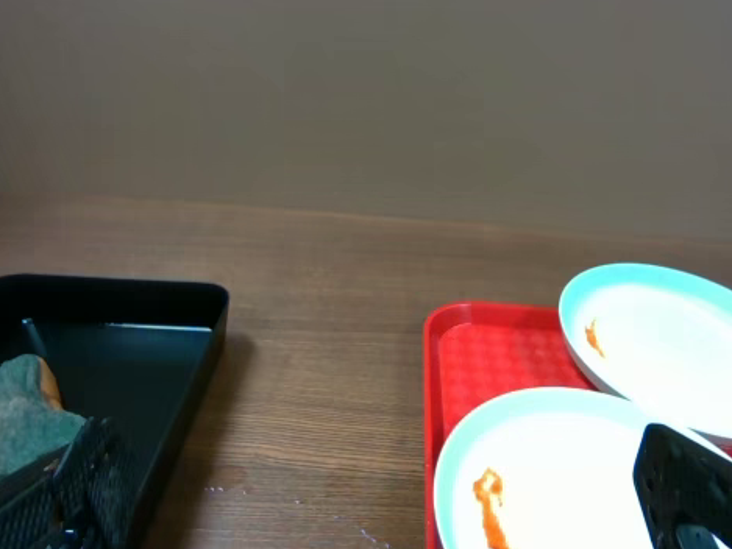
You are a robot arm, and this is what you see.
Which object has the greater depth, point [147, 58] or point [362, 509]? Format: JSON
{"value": "point [147, 58]"}
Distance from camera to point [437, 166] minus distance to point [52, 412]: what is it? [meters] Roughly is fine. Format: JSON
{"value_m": 0.30}
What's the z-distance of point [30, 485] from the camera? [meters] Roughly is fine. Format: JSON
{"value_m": 0.07}
